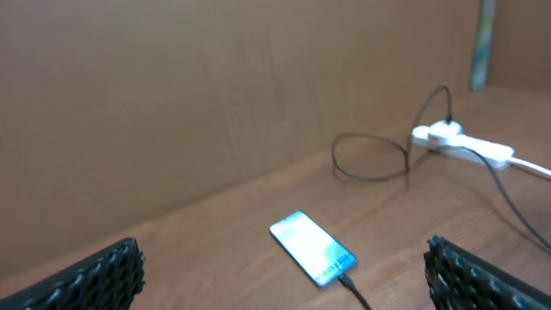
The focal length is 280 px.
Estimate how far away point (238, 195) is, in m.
0.664
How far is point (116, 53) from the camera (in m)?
0.518
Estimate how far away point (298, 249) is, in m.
0.463
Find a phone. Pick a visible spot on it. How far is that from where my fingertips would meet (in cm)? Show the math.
Where the fingertips would meet: at (273, 254), depth ≈ 9.5 cm
Phone: at (313, 248), depth ≈ 45.8 cm
Ahead = object depth - fingertip depth = 45.8 - 9.5 = 36.3 cm
Right of the fingertips ≈ 6.3 cm
Down from the fingertips ≈ 11.8 cm
Straight-line distance = sqrt(ahead^2 + right^2 + down^2) = sqrt(36.3^2 + 6.3^2 + 11.8^2) = 38.7 cm
